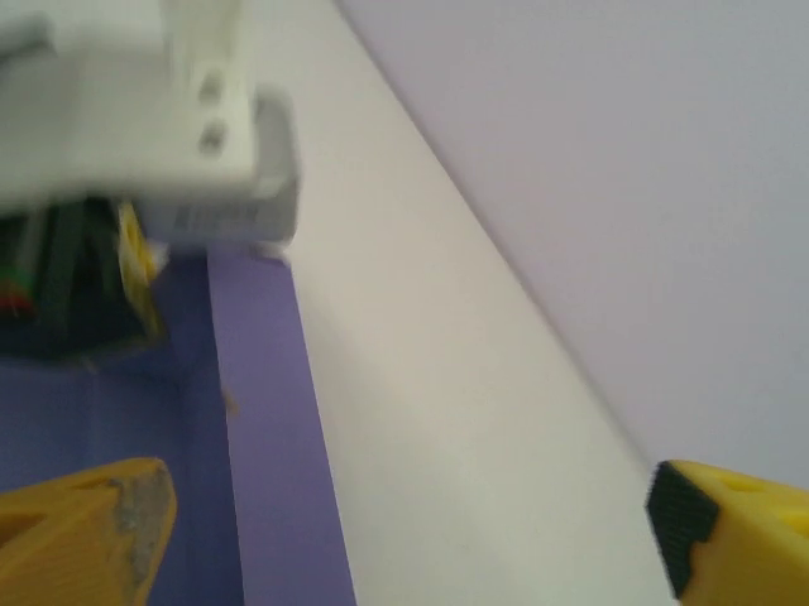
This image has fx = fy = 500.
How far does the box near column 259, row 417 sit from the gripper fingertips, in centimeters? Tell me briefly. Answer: 7.9 centimeters.
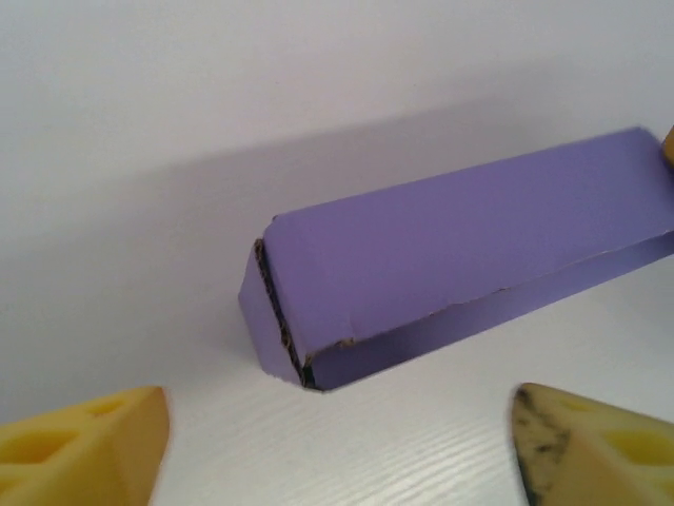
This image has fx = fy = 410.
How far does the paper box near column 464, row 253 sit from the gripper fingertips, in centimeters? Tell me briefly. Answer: 5.8 centimeters.
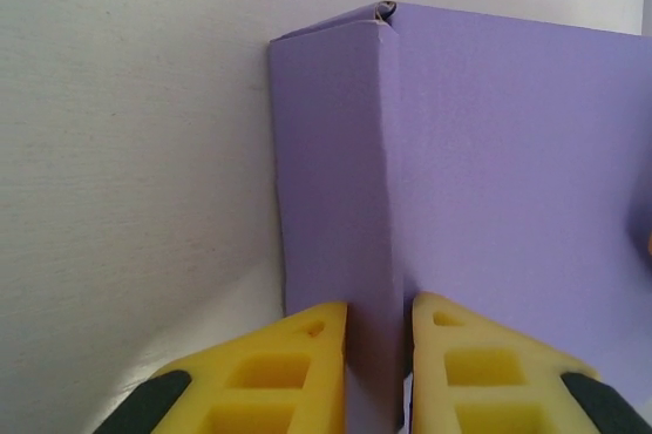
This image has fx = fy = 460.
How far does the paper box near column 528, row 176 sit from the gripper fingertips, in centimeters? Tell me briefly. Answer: 5.2 centimeters.
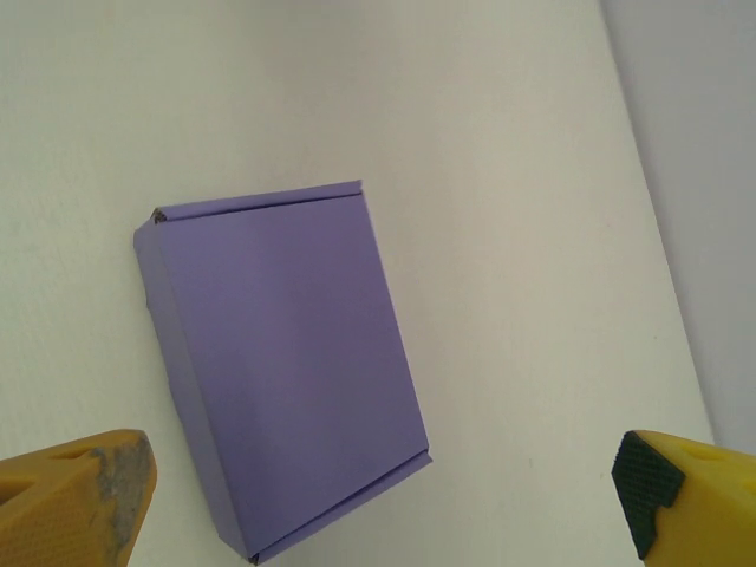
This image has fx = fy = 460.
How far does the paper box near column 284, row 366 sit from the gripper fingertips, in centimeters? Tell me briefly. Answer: 11.5 centimeters.
